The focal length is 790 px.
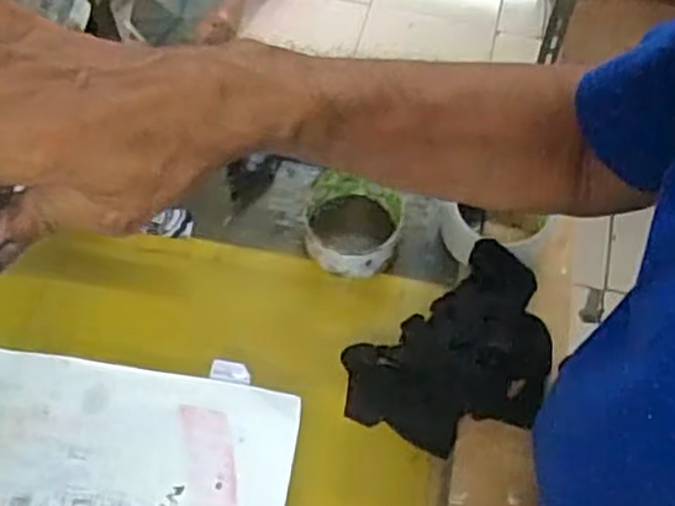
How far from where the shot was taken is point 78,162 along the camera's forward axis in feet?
1.019

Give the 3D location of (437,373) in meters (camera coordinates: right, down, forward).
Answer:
(0.073, 0.087, 0.580)

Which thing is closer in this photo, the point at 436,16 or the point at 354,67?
the point at 354,67

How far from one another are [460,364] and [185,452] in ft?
0.678

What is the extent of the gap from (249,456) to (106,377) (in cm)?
12.1

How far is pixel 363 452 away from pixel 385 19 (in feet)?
4.084

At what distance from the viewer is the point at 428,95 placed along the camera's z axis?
390 mm

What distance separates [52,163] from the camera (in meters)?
0.308

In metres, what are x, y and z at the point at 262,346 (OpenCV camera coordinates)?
(-0.062, 0.077, 0.661)

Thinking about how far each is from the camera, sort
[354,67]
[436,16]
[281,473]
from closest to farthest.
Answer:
1. [354,67]
2. [281,473]
3. [436,16]

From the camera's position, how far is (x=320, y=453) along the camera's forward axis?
608 mm

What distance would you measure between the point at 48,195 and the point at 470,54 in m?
1.552

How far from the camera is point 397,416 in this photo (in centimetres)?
58.0

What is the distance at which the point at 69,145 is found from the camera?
30.7 cm

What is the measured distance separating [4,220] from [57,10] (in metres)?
0.105

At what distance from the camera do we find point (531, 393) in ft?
1.884

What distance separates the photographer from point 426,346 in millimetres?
583

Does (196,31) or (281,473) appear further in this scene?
(196,31)

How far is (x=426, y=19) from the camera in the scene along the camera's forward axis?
1.692 m

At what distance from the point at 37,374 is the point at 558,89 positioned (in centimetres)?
41.6

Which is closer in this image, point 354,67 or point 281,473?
point 354,67

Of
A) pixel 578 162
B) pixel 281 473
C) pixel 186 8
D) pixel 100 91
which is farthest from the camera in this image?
pixel 186 8

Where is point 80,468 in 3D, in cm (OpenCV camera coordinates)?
(-18.0, 15.1, 56.7)
